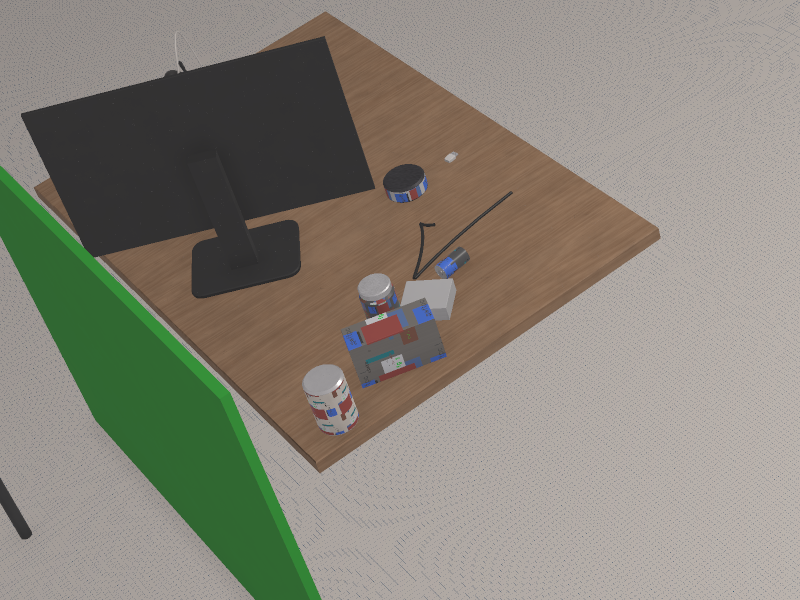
Need the closer of the box seen at 394,342 and point 71,73 to the camera. Answer in a sentence. Answer: The box seen at 394,342 is the nearer one.
How far is the can seen at 330,399 from where the picture was taken? (Unit: m) Answer in a sentence. Answer: It's roughly 3.24 m from the lens.
Find the distance between point 234,561 and the camera. (Unit: m) Answer in a sentence. Answer: I'd say 3.90 m.
What's the distance from my viewpoint to point 99,60? (Unit: m) Answer in a sentence. Answer: Point 99,60 sits about 5.66 m away.
camera to point 246,275 distance pls
(Unit: m) Answer in a sentence. Answer: The camera is 3.67 m from point 246,275.
I want to know how far point 134,240 is from the camera. (Unit: m) Tell me briefly. Answer: 3.66 m from the camera.
